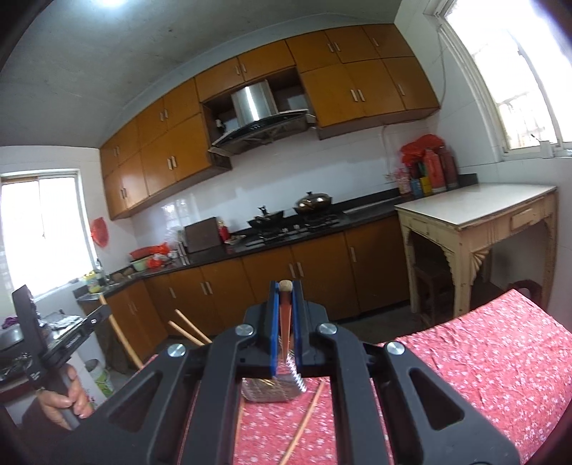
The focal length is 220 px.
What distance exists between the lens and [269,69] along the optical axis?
4.759 feet

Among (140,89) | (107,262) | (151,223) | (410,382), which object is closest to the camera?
(410,382)

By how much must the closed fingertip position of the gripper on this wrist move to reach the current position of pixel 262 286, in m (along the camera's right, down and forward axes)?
(-0.165, 0.349, 1.448)

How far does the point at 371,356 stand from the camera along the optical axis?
0.224ft

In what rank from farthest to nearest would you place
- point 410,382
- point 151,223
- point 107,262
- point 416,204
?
1. point 151,223
2. point 107,262
3. point 416,204
4. point 410,382

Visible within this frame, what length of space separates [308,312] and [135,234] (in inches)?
120.27

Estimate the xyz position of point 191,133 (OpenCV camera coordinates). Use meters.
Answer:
(-0.824, -0.871, 1.659)

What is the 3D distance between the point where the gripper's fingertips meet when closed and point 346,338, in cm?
6.2

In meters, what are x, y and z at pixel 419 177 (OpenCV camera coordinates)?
(1.168, -0.484, 1.615)

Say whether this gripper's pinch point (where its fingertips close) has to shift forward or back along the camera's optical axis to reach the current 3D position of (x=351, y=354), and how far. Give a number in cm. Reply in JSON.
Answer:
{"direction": "back", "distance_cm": 6.6}

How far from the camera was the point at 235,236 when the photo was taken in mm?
2026

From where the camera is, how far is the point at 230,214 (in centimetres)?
212.0

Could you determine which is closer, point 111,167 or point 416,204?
point 416,204

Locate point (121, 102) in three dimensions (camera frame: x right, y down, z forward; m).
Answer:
(-1.823, -1.454, 1.598)

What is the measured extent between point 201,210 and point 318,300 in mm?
1473

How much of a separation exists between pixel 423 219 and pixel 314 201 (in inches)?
33.99

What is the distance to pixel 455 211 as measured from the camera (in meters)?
0.693

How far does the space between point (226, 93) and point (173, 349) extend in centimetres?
202.6

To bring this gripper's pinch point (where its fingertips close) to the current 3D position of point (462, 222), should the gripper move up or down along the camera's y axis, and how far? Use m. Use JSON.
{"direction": "up", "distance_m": 0.072}

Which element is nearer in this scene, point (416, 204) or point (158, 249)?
point (416, 204)

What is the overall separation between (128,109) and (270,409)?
9.400 feet

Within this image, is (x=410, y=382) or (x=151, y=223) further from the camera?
(x=151, y=223)

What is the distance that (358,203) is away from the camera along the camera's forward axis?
74.14 inches

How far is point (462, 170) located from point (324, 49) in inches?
60.12

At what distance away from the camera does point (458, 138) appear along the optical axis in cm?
122.4

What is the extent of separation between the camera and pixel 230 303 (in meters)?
1.654

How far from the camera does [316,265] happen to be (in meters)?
1.483
